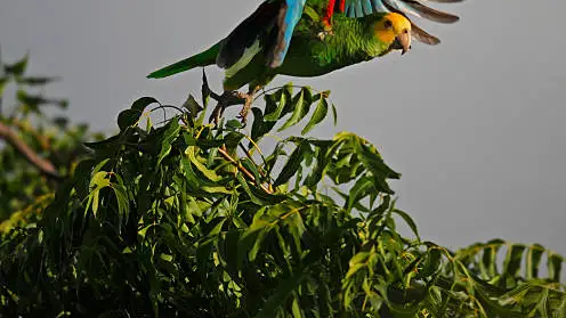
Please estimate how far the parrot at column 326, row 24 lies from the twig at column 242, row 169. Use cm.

around 23.5 cm

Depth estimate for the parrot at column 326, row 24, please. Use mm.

around 1967 mm

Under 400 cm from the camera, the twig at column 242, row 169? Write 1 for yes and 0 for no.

1

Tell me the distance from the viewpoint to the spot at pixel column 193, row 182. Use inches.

around 70.4 in

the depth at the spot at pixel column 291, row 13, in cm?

around 189.9 cm

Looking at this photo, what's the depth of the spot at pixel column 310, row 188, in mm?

around 1828 mm

